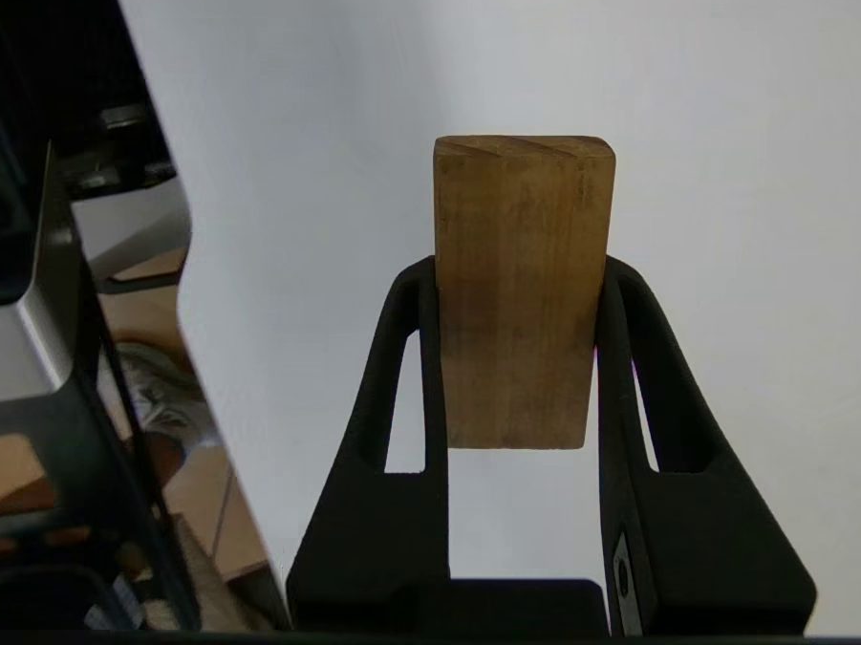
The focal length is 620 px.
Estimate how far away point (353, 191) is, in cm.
32.0
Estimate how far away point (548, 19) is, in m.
0.30
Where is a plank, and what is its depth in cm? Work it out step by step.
Location: (521, 184)
Edge pixels: (439, 291), (598, 293)
Size in pixels = sqrt((598 - 439)^2 + (293 - 291)^2) = 159 px
Real size: about 2.6 cm
Distance from the camera = focal length * real size / size in pixels = 620 * 2.6 / 159 = 10.1 cm
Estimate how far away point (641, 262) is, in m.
0.34
